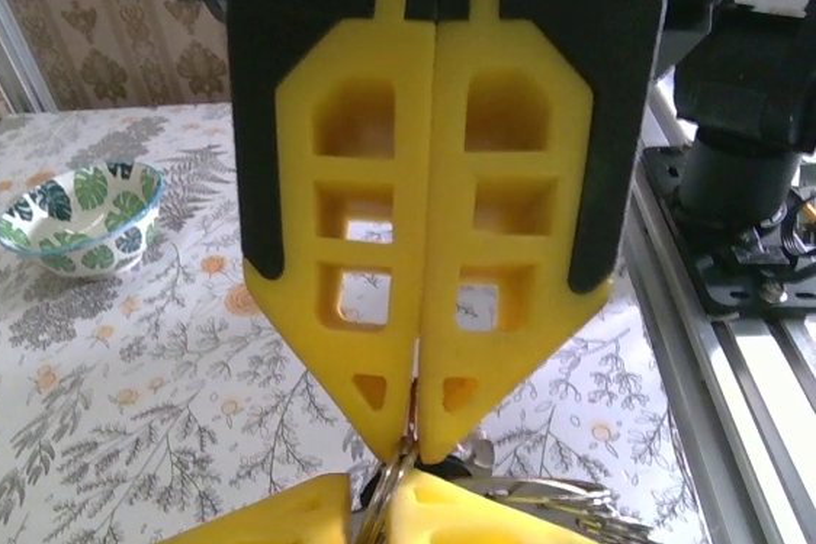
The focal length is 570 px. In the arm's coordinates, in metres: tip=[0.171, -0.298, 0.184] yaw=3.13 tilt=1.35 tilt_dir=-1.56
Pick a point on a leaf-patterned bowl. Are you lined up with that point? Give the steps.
Leaf-patterned bowl: at (84, 224)
Going straight down, the gripper lands at: (367, 497)
Error right in the image ≈ -0.246 m
Error up in the image ≈ 0.347 m
Image right, in the arm's axes = (cos(yaw), sin(yaw)) = (cos(3.13), sin(3.13)) = (-1.000, 0.012)
Image up, in the arm's axes = (-sin(yaw), cos(yaw)) = (-0.012, -1.000)
Move = error right * image right + error up * image up = -0.246 * (-1.000, 0.012) + 0.347 * (-0.012, -1.000) = (0.242, -0.350) m
Goal = tip + move = (0.171, -0.298) + (0.242, -0.350) = (0.413, -0.648) m
Distance to move = sqrt(0.242^2 + (-0.350)^2) = 0.426 m
Lined up (within 0.02 m)? 0.426 >= 0.02, so no
